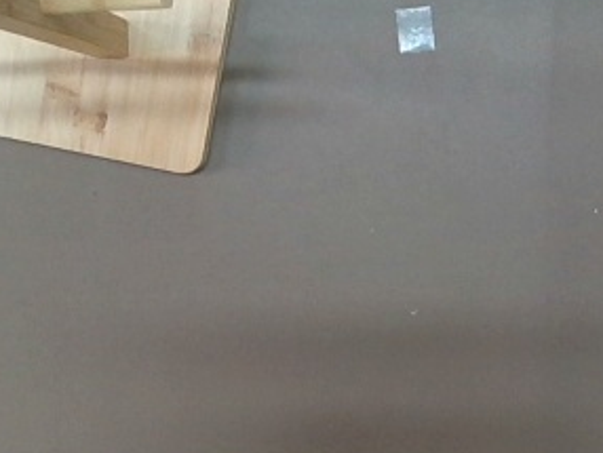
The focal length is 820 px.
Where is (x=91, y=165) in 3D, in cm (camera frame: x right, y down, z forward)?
(-14.6, -4.3, 59.6)

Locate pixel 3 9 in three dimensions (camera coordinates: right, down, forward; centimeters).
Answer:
(-14.2, -10.4, 41.1)

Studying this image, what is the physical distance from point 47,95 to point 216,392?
240 millimetres

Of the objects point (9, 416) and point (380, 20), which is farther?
point (9, 416)

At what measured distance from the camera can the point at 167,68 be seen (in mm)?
578

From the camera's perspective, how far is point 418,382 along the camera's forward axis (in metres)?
0.57

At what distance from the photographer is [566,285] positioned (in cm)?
55.2

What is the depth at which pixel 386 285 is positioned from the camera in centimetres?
57.1

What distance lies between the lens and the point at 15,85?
597mm

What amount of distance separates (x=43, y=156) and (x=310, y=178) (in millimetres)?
191

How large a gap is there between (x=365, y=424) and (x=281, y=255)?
0.443 ft

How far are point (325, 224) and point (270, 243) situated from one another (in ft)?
0.14

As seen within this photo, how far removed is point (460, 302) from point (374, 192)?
9.8cm

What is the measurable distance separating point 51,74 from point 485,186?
0.31 m

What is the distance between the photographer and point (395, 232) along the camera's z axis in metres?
0.57

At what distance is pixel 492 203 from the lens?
0.56 metres

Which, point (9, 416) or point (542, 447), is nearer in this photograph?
point (542, 447)

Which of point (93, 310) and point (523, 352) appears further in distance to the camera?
point (93, 310)

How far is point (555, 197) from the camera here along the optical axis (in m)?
0.55

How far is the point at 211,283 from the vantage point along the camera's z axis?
589 millimetres

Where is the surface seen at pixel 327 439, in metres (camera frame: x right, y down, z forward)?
(0.020, 0.153, 0.586)
